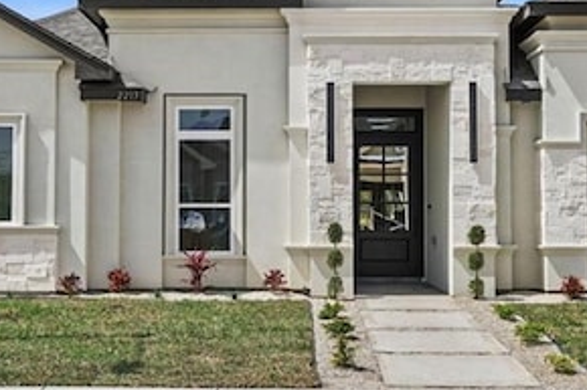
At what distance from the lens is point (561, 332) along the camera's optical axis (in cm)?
1200

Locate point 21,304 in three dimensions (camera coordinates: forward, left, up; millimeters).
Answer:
(14194, 3971, -1587)

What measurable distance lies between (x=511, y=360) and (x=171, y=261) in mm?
6679

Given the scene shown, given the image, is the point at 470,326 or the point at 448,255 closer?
the point at 470,326

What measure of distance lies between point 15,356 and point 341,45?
24.6ft

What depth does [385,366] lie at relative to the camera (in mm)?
10570

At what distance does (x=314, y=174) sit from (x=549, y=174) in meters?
3.73

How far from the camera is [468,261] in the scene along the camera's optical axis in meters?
15.2

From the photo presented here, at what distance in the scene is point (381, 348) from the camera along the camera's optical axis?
11.5m

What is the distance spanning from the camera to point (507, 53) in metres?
15.7

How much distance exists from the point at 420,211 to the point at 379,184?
873mm

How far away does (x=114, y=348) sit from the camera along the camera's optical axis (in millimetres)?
10821

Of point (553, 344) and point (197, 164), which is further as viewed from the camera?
point (197, 164)

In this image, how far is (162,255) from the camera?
15.9m

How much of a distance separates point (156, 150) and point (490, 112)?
5423mm

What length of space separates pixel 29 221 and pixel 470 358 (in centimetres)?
779

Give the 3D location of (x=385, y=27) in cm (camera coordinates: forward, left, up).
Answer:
(1549, -148, 271)

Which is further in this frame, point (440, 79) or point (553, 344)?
point (440, 79)

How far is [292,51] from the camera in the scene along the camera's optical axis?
614 inches

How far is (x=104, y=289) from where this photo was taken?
15760 mm

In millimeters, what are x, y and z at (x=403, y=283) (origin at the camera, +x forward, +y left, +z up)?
(17013, -1918, -1541)
